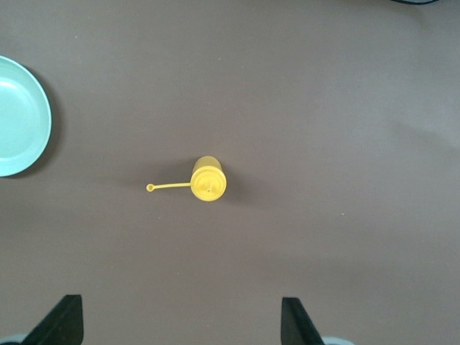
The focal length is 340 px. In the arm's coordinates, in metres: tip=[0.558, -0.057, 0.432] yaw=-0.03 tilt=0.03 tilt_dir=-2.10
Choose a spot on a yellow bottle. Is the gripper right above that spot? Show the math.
Yellow bottle: pixel (208, 183)
Going straight down, the gripper lands at: (200, 195)
Offset right in the picture ≈ 0.011 m
Offset up in the picture ≈ 0.016 m
Picture right, in the arm's axes = (cos(yaw), sin(yaw)) = (cos(-0.03), sin(-0.03)) = (1.000, -0.030)
Picture up, in the arm's axes = (-sin(yaw), cos(yaw)) = (0.030, 1.000)
Move = offset right × picture right + offset up × picture up = 0.011 × (1.000, -0.030) + 0.016 × (0.030, 1.000) = (0.011, 0.016) m
Goal = tip + move = (0.558, -0.057) + (0.011, 0.016) = (0.569, -0.041) m
Length of the move = √(0.011² + 0.016²) = 0.019 m
Lined up (within 0.02 m)? 0.019 < 0.02, so yes
